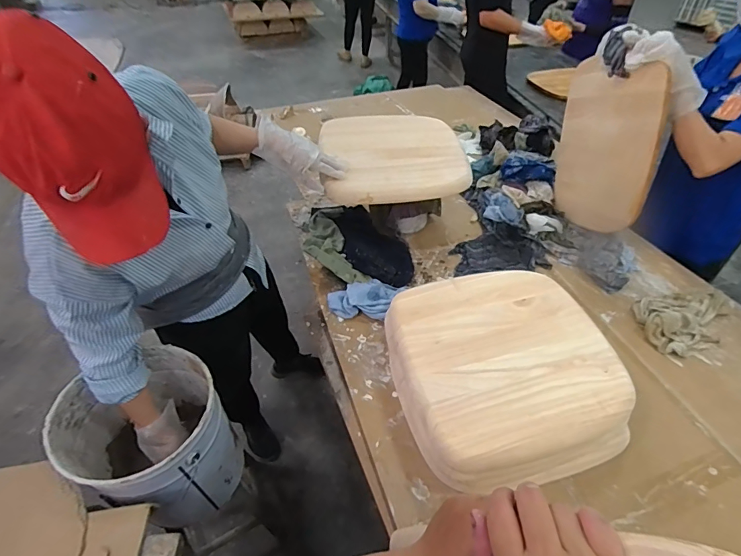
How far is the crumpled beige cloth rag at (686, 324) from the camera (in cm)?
99.3
